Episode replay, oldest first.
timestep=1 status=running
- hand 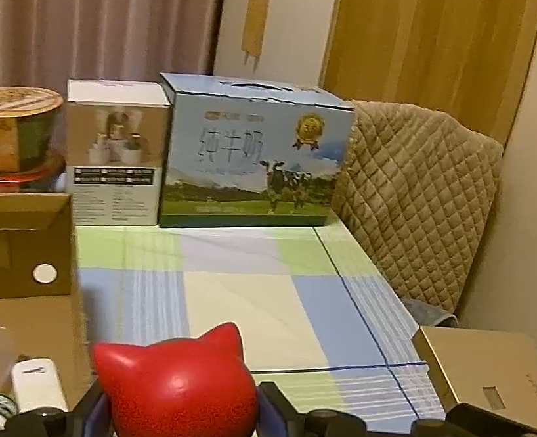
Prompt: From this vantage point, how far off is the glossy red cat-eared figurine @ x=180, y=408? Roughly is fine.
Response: About 0.12 metres

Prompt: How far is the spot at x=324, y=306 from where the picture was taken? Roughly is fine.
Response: About 0.61 metres

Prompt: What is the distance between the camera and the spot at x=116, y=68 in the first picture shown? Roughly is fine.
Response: About 1.48 metres

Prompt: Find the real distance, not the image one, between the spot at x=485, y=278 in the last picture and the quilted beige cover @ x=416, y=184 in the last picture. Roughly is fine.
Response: About 0.35 metres

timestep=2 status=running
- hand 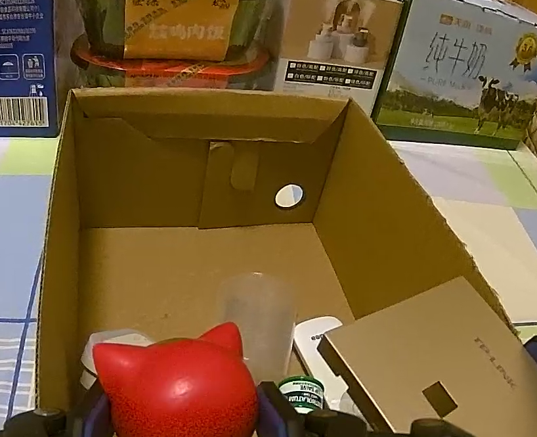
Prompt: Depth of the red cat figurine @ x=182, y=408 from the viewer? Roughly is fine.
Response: About 0.12 metres

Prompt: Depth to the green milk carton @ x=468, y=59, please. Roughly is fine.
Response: About 0.55 metres

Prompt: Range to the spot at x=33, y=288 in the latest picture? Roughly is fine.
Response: About 0.33 metres

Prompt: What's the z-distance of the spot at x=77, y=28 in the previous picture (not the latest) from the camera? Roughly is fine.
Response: About 1.38 metres

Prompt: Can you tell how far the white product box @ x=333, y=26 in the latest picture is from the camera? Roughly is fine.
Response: About 0.50 metres

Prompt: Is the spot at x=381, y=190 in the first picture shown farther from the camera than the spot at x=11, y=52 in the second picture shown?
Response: Yes

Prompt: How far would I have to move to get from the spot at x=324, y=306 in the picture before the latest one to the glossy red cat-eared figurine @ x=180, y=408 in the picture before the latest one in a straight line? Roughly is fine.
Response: About 0.50 metres

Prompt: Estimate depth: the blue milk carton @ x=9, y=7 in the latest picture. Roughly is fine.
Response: About 0.38 metres

